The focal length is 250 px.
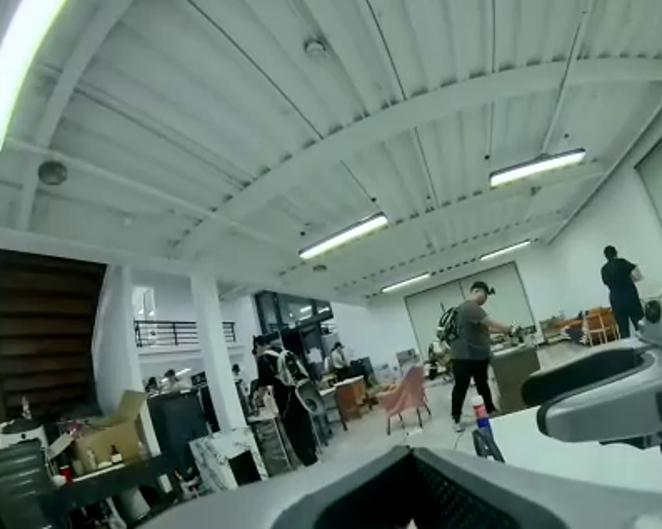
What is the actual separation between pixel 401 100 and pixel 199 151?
5.038 ft

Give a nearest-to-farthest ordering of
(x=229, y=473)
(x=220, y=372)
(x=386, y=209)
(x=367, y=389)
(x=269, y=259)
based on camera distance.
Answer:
1. (x=229, y=473)
2. (x=220, y=372)
3. (x=386, y=209)
4. (x=269, y=259)
5. (x=367, y=389)

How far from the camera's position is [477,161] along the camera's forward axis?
2482mm

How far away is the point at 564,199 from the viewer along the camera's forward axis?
3.285m

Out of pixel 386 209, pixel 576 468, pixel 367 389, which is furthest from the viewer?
pixel 367 389

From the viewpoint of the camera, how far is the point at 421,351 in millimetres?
4348

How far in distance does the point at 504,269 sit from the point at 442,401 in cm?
283.7

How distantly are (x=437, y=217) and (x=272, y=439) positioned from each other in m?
4.061

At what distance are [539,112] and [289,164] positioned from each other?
234.1cm

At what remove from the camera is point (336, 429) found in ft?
12.476

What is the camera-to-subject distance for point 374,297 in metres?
4.872

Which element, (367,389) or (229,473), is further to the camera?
(367,389)

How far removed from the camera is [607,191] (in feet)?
8.085

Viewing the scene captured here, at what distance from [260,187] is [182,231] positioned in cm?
108.2

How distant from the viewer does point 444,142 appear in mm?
2225

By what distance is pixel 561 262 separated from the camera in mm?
3678

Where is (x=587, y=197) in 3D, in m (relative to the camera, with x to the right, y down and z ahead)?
(4.083, -1.423, 2.867)

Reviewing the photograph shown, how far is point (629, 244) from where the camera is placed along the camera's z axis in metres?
2.136

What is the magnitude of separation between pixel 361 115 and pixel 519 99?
1.377 meters

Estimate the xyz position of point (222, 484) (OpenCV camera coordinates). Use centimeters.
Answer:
(-107.9, 177.4, 168.8)

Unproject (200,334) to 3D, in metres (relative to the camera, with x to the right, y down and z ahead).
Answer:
(-1.531, 0.736, 2.854)

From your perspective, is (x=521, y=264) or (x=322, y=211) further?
(x=521, y=264)

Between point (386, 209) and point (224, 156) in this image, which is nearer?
point (224, 156)
